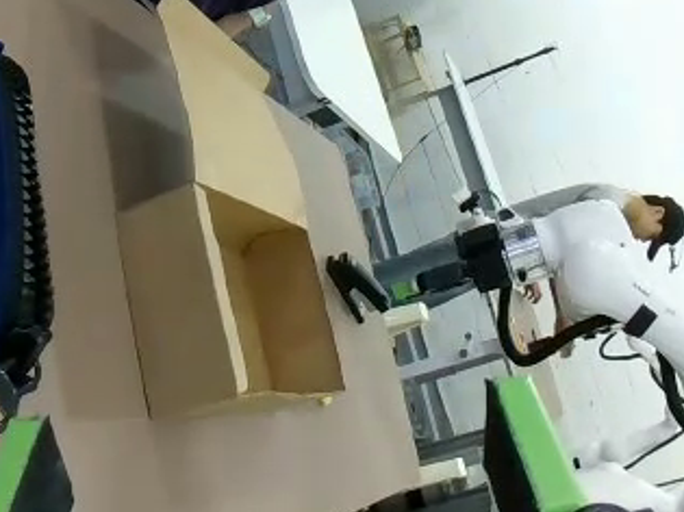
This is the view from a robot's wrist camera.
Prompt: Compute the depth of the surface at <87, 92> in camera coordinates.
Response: Around 67.7 cm.

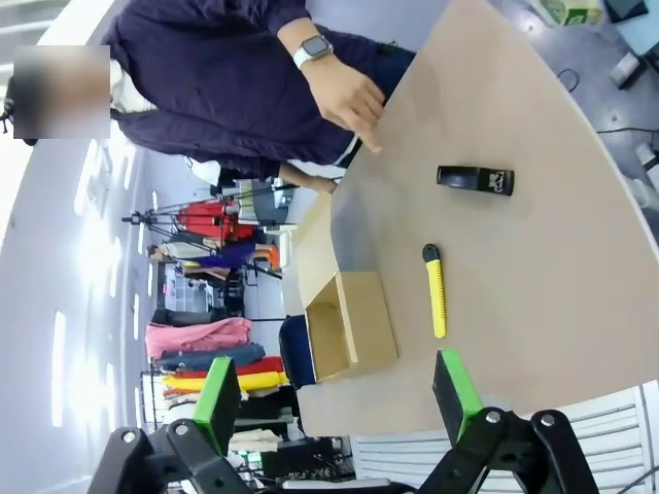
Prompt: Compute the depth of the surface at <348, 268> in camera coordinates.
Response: Around 87.1 cm.

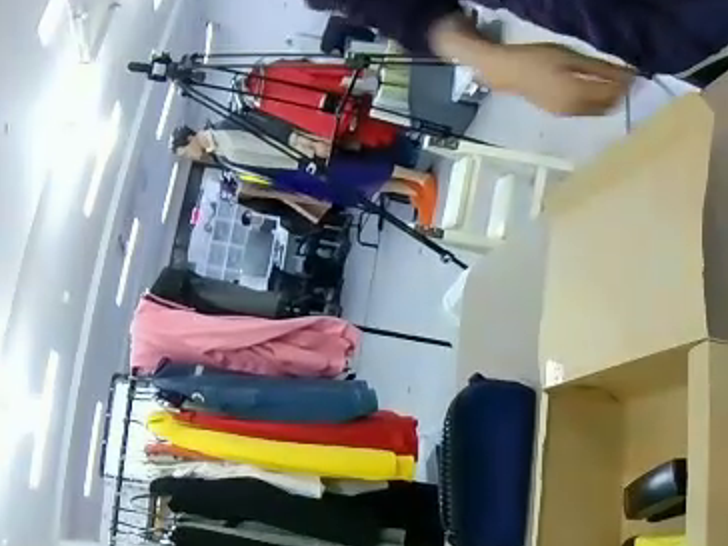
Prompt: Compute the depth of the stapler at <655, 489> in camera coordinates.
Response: Around 49.6 cm.

